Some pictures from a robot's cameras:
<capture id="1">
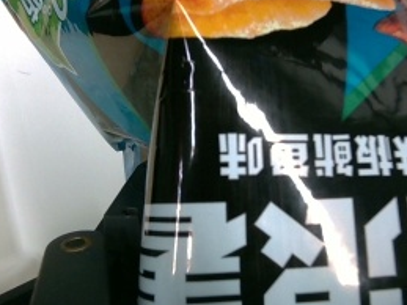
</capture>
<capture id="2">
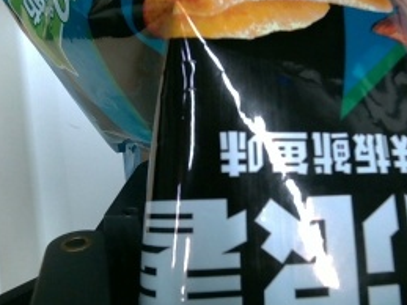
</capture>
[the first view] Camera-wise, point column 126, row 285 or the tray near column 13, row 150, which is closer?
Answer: point column 126, row 285
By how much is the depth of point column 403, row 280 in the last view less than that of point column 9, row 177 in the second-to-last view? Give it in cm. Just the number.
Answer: 17.7
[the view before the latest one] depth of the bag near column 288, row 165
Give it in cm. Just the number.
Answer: 6.0
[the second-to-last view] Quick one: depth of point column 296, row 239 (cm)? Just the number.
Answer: 5.9
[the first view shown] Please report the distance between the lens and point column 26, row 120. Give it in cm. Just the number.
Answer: 24.8
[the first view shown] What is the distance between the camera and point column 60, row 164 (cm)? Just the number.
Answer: 24.8
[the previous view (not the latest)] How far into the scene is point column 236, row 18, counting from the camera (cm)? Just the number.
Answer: 6.1
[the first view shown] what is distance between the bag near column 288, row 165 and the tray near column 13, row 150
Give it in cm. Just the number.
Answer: 23.1
